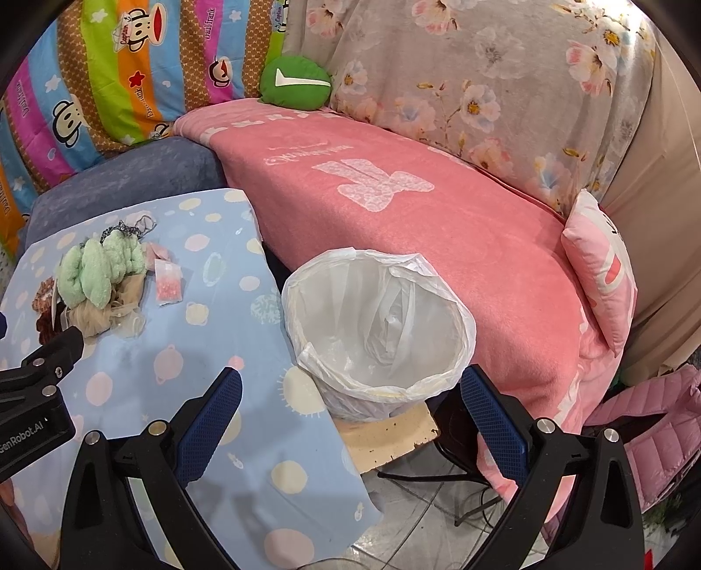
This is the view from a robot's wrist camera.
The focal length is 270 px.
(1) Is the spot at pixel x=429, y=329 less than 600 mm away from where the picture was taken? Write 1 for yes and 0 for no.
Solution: 1
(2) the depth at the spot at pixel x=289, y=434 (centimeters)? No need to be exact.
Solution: 24 cm
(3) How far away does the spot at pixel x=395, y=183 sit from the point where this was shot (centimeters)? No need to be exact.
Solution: 60 cm
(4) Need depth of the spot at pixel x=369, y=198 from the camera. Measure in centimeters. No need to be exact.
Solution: 51 cm
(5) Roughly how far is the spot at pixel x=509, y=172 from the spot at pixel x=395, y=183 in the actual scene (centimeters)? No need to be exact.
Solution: 52 cm
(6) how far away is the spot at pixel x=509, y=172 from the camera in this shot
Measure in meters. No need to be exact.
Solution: 0.78 m
